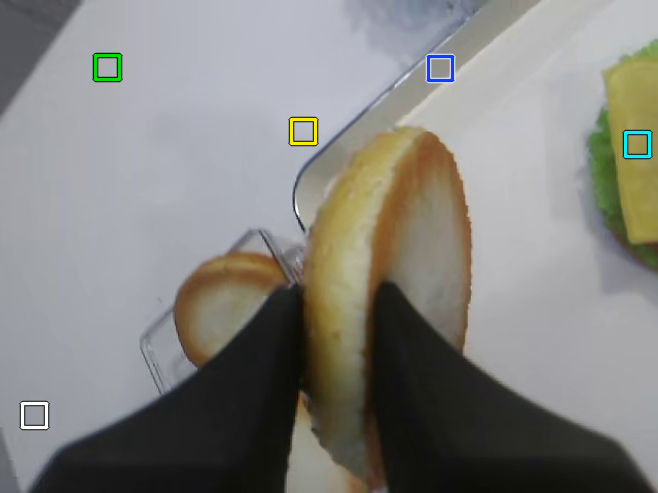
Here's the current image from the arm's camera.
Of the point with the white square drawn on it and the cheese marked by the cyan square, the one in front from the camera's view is the cheese marked by the cyan square.
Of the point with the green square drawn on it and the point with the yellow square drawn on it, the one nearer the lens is the point with the yellow square drawn on it.
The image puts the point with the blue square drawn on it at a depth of 0.310m.
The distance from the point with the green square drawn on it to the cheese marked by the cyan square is 0.453m.
